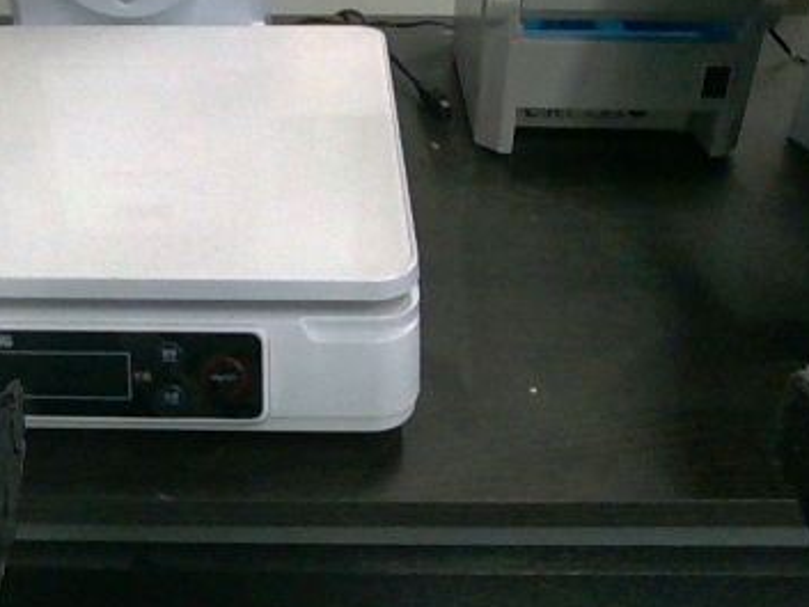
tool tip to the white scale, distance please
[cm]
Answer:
My estimate: 25.7 centimetres.
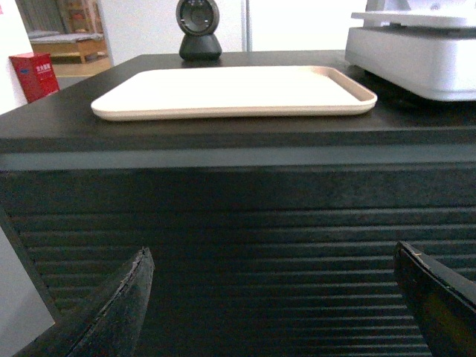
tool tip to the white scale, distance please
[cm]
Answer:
My estimate: 29.2 centimetres.
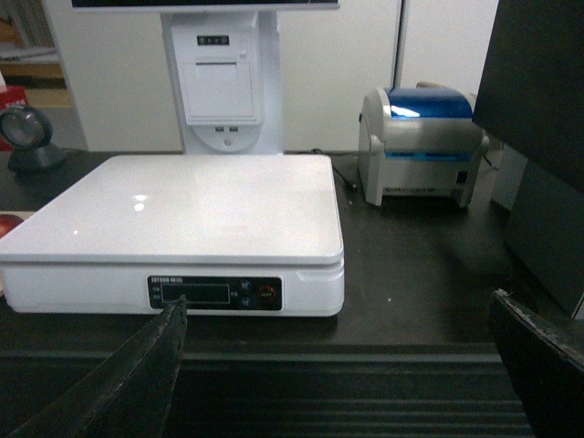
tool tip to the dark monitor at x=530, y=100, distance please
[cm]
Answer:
My estimate: 38.7 centimetres.
